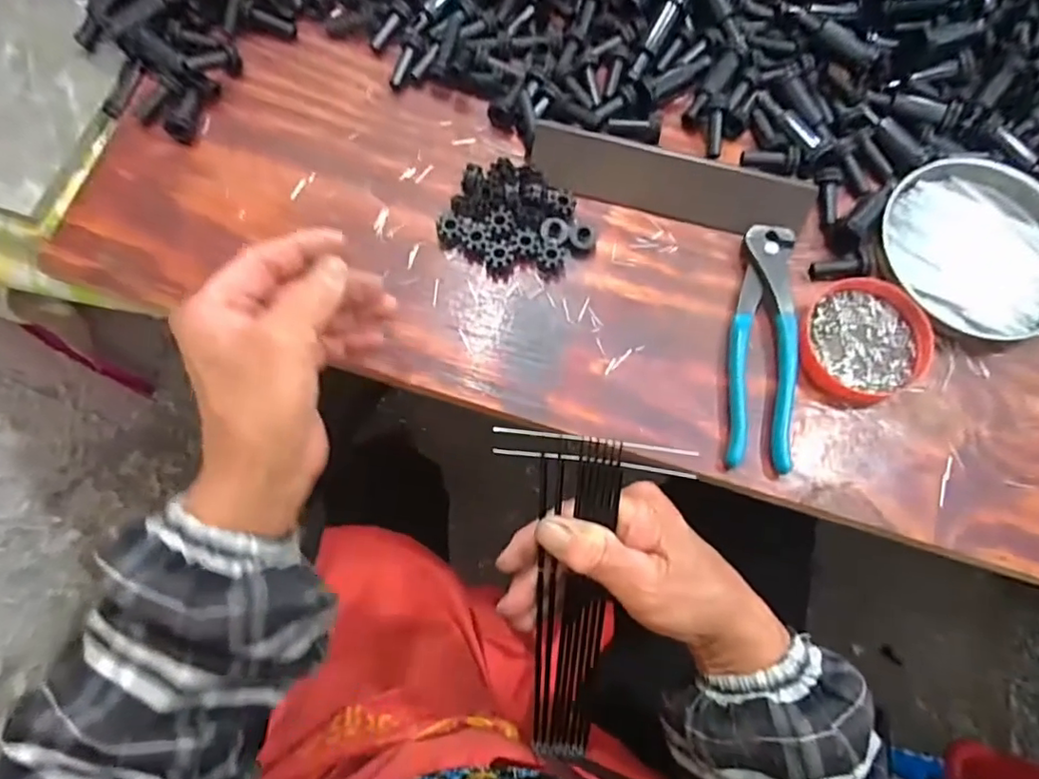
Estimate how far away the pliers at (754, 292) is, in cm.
37.5
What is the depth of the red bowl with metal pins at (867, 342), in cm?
38.0
